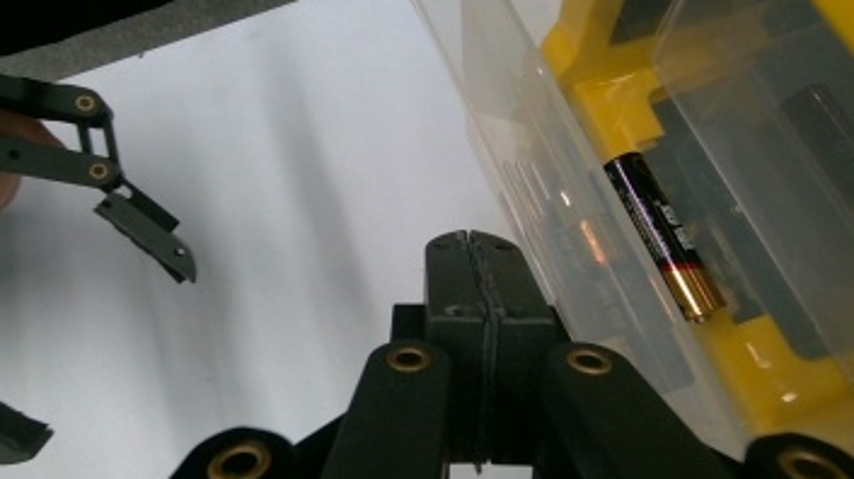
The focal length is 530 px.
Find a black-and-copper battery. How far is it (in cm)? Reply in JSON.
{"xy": [666, 240], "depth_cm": 15.9}
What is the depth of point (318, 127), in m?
0.318
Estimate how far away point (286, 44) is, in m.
0.339
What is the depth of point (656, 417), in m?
0.063
